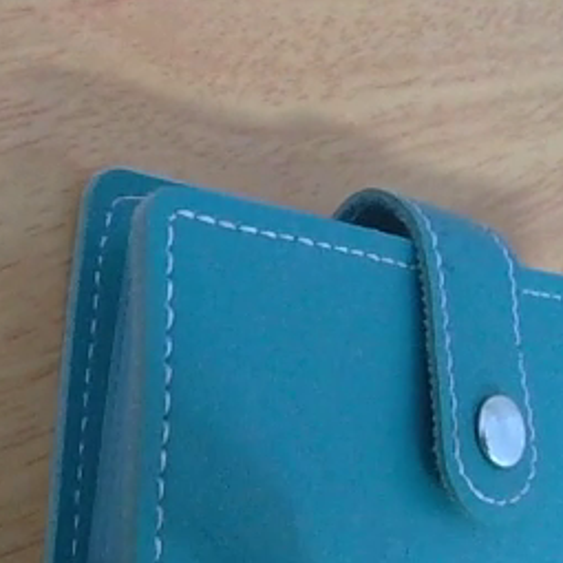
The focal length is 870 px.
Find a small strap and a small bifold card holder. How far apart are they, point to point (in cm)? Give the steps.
Small strap: pixel (466, 268), depth ~ 11.4 cm
Small bifold card holder: pixel (349, 411), depth ~ 10.4 cm
Difference across the image ~ 2.5 cm
Depth difference = 11.4 - 10.4 = 1.0 cm
Total distance = sqrt(difference across the image**2 + depth difference**2) = sqrt(2.5**2 + 1.0**2) = 2.7 cm
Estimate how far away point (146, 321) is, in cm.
9.1
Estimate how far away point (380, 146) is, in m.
0.144
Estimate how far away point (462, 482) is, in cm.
10.9
